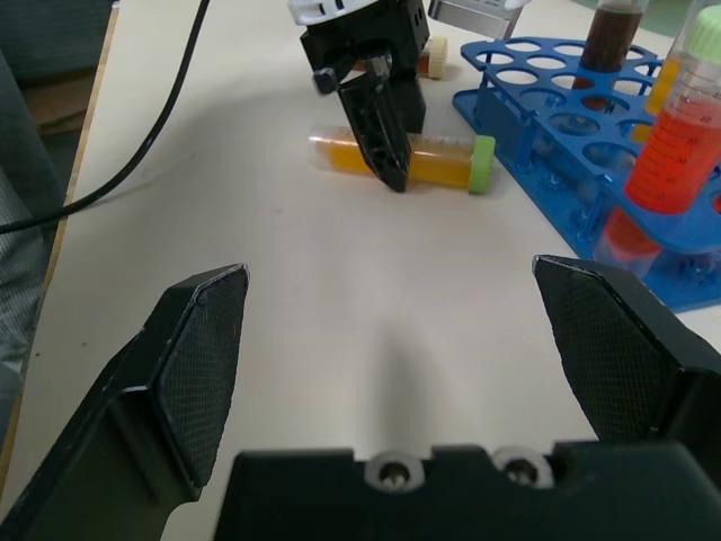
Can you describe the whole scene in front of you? I'm looking down at a pale tabletop with a blue rack on the right holding tubes of coloured liquid. Near the top, another black gripper is over a tube of orange-yellow liquid lying on its side. A black cable runs across the upper left, and my own dark jaws are open at the bottom of the view.
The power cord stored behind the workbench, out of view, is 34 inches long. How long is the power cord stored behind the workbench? The power cord is 34 inches long.
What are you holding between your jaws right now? Nothing; they're open and empty.
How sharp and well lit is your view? The view is fairly evenly lit and reasonably clear, though a little soft.
The point at <515, 126> or the point at <338, 298>: which one is nearer the camera? the point at <338, 298>
Check whether the distance from the camera to the loose yellow tube at pixel <434, 157> exceeds 5.6 inches. Reply YES or NO. YES
